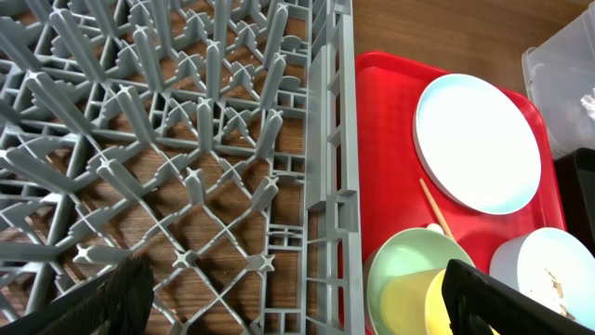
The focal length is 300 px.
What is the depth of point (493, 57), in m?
0.459
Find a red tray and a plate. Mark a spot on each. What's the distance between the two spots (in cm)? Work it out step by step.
Red tray: at (393, 78), depth: about 38.5 cm
Plate: at (474, 139), depth: about 38.7 cm
Gap across the image: about 13.1 cm
Depth gap = 38.7 - 38.5 = 0.2 cm
Total distance = sqrt(gap across the image^2 + depth gap^2) = sqrt(13.1^2 + 0.2^2) = 13.1 cm
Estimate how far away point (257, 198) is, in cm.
23.9
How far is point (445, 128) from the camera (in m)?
0.378
